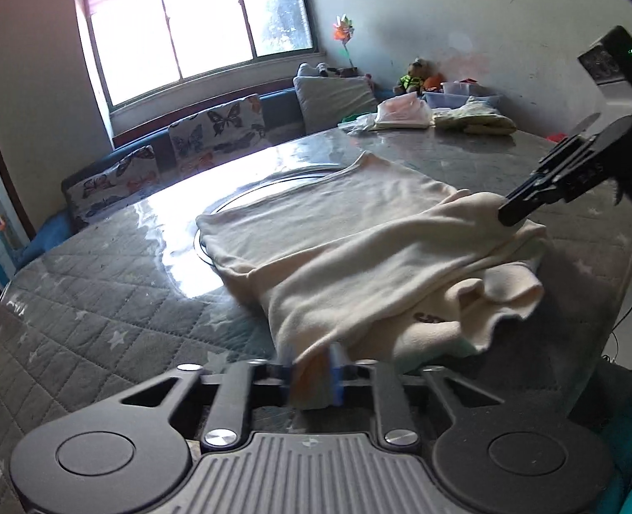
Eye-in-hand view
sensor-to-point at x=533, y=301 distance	175 mm
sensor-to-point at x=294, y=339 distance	182 mm
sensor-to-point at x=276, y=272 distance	242 mm
